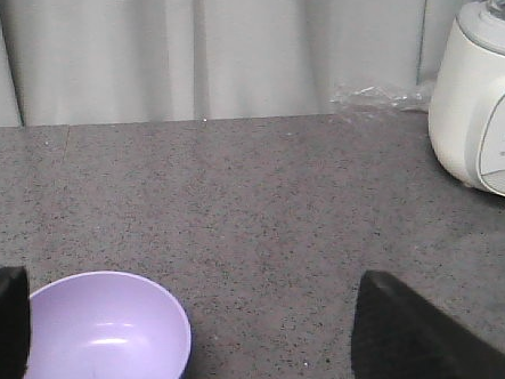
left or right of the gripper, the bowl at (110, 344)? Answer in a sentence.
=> To grasp the bowl at (110, 344), the jaws have to slide left.
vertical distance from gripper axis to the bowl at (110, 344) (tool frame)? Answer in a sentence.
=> Viewed through the wrist-mounted camera, the bowl at (110, 344) is displaced vertically from the gripper's boresight by 0.215 metres down.
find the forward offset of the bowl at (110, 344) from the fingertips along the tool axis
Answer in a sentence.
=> The forward offset of the bowl at (110, 344) from the gripper's fingertips along the tool axis is 0.260 metres.
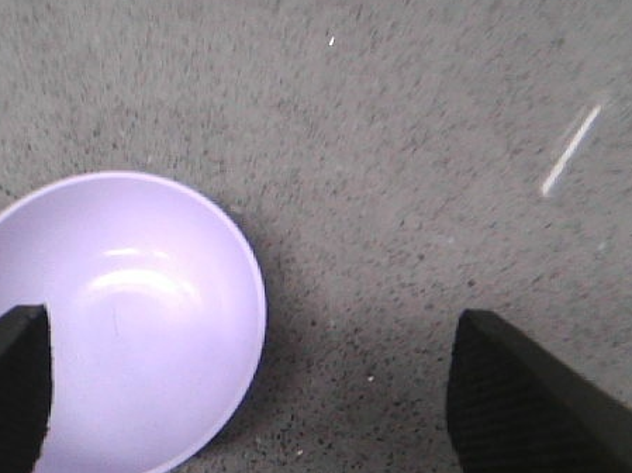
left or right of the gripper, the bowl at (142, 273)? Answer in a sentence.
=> To grasp the bowl at (142, 273), the jaws have to slide left.
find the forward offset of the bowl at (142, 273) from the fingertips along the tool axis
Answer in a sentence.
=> The forward offset of the bowl at (142, 273) from the gripper's fingertips along the tool axis is 0.203 metres.
